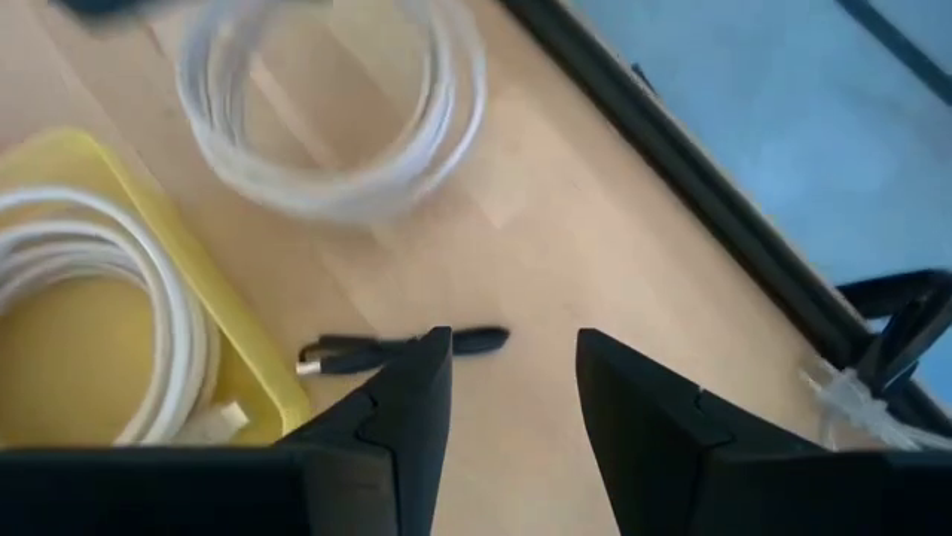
Query: how much to move the arm left or right and up or down so it lines up with the yellow basket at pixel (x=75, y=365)
Result: left: 9.1 in, down: 3.5 in
Query: What's the approach distance from the fingertips to the yellow basket?
Result: 5.1 in
